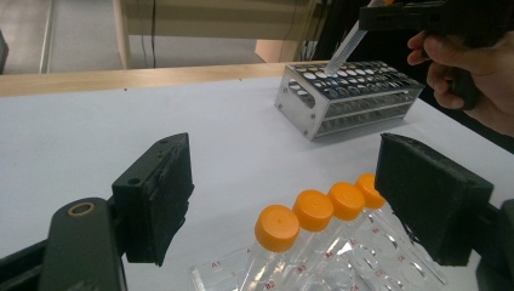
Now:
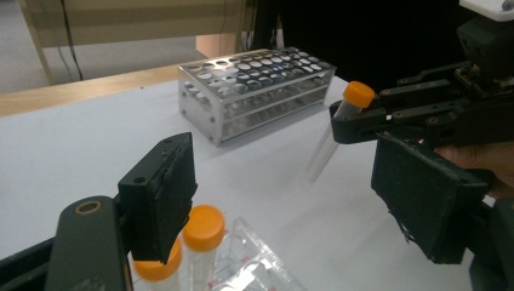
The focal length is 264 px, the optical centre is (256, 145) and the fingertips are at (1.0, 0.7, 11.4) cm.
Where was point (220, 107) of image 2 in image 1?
[325, 105]
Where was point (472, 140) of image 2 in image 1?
out of view
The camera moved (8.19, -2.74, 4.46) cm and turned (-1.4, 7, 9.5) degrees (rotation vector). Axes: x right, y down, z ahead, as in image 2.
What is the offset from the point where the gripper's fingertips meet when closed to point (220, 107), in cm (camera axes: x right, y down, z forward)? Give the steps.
Match in image 1: (325, 105)
Lens distortion: small
Corrected for the turn = (325, 105) rotated by (1.4, -7, -9.5) degrees = (284, 91)
Disparity in x = 284 − 220 = 64 px
Pixels from centre = 284 − 256 = 28 px
Depth = (focal length × move right − pixels from centre × move ahead) ÷ disparity = (264 × 8.19 − 28 × 4.46) ÷ 64 = (2162.16 − 124.88) ÷ 64 = 2037.28 ÷ 64 = 31.8 cm
Right of the camera = (x − centre x) × depth ÷ focal length = (220 − 256) × 31.8 ÷ 264 = -4.3 cm
Down from the camera = (y − centre y) × depth ÷ focal length = (107 − 145) × 31.8 ÷ 264 = -4.6 cm
From the fingertips = (right, down, depth) − fingertips = (-4.3, -4.6, 31.8) − (1.0, 0.7, 11.4) = (-5.3, -5.3, 20.4) cm
Between the fingers? no
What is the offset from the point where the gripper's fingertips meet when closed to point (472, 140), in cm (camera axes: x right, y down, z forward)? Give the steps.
Match in image 1: out of view, so can't triangulate
Depth ≈ 17.2 cm
Right of the camera = (x − centre x) × depth ÷ focal length = (472 − 256) × 17.2 ÷ 264 = 14.1 cm
Down from the camera = (y − centre y) × depth ÷ focal length = (140 − 145) × 17.2 ÷ 264 = -0.3 cm
From the fingertips = (right, down, depth) − fingertips = (14.1, -0.3, 17.2) − (1.0, 0.7, 11.4) = (13.1, -1.0, 5.8) cm
Between the fingers? no
